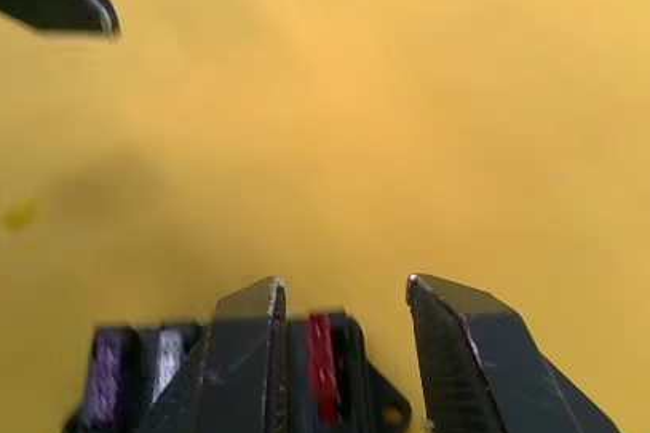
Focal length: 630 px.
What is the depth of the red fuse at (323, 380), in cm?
13.5
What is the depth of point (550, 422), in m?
0.06
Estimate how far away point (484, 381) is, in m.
0.07
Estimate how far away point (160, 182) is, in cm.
19.8
